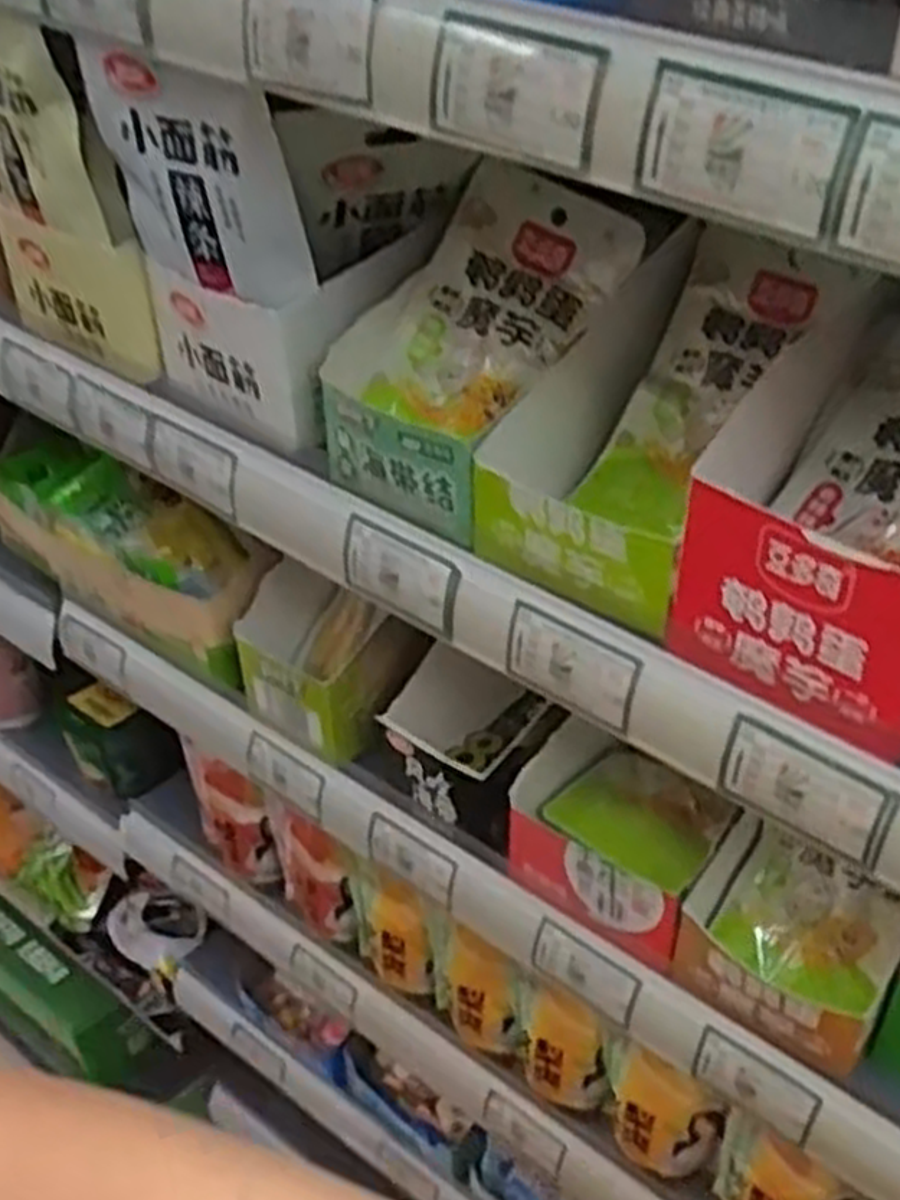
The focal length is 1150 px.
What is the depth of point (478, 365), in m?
0.45
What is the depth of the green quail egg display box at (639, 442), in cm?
47.7
